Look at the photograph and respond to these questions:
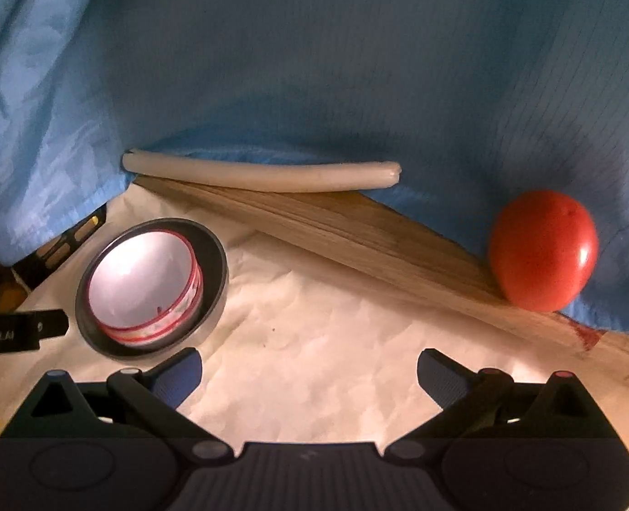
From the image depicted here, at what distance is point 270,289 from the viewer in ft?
0.884

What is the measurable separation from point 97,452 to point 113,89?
0.911ft

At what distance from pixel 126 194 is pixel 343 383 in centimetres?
26.2

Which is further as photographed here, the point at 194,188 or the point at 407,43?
the point at 194,188

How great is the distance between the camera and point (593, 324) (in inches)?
6.50

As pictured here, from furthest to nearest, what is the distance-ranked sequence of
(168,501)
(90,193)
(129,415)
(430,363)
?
(90,193) → (430,363) → (129,415) → (168,501)

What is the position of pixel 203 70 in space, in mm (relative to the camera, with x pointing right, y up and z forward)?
(-82, 139, 216)

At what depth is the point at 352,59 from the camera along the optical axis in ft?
0.610

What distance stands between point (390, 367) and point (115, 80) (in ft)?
1.017

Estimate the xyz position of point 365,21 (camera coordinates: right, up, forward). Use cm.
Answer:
(3.0, 13.8, 16.3)

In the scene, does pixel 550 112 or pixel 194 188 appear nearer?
pixel 550 112

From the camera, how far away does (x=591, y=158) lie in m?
0.136

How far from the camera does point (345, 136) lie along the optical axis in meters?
0.237

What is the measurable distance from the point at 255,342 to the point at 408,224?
139 millimetres

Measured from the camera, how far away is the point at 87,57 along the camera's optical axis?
0.608 ft

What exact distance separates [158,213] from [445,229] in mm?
255

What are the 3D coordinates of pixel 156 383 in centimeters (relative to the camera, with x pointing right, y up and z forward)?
(-4.8, -3.8, 8.9)

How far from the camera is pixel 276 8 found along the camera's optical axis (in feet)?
0.565

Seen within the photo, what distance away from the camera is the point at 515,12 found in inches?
4.51

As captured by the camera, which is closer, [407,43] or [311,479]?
[311,479]

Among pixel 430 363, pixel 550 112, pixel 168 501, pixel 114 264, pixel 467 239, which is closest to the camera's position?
pixel 168 501

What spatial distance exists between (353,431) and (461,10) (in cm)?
26.0

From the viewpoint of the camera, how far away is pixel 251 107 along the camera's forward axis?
23.7cm
